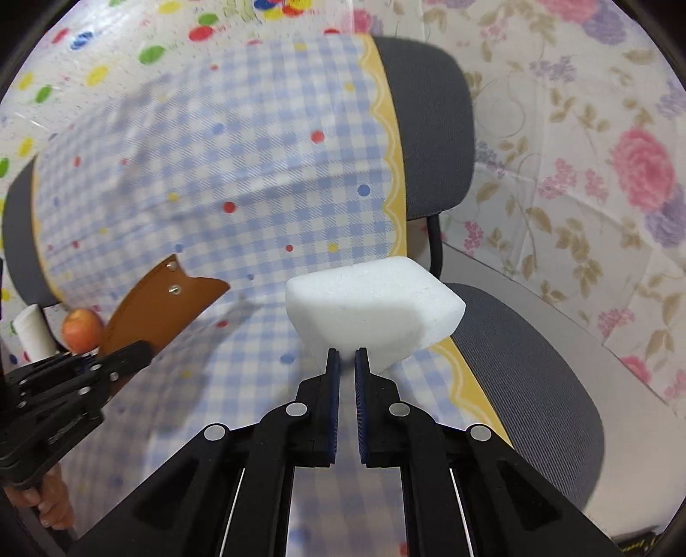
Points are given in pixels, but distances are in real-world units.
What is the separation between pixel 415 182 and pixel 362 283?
7.59 inches

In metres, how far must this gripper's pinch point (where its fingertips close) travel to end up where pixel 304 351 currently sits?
0.138

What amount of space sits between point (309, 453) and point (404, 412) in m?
0.031

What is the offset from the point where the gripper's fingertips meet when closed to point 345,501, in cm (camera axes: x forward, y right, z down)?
(0.8, -0.2, 10.5)

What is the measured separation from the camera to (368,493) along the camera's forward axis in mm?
142

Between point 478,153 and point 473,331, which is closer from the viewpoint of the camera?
point 473,331

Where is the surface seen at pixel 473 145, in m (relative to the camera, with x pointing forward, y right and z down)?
(0.282, 0.170, -0.195)

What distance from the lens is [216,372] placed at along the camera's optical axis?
0.230 m

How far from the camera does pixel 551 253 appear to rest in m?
0.321

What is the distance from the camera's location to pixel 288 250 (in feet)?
1.071

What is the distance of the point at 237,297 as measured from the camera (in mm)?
338

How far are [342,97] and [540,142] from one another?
290 mm

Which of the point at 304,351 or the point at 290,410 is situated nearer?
the point at 290,410

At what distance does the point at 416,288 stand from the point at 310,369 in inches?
5.04

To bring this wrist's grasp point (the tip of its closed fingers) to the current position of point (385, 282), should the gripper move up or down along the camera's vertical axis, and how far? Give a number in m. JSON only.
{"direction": "up", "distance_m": 0.043}

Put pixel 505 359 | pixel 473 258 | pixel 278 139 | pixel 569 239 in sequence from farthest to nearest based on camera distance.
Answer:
1. pixel 473 258
2. pixel 569 239
3. pixel 278 139
4. pixel 505 359

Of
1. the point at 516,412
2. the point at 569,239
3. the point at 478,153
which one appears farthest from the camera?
the point at 478,153

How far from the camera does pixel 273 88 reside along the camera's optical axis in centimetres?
23.1

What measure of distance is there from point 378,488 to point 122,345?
0.201 meters

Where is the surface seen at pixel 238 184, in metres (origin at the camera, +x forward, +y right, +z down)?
(0.266, -0.123, -0.124)

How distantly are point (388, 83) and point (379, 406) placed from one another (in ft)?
1.106

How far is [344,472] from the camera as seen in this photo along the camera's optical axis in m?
0.157

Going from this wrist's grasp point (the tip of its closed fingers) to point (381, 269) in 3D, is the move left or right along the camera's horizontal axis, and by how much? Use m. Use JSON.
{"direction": "right", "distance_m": 0.024}

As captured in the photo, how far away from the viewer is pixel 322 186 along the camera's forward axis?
288 millimetres

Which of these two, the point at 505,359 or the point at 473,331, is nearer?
the point at 505,359

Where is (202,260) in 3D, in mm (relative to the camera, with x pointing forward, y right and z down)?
(306, -186, -42)

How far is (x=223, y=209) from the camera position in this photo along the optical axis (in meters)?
0.277
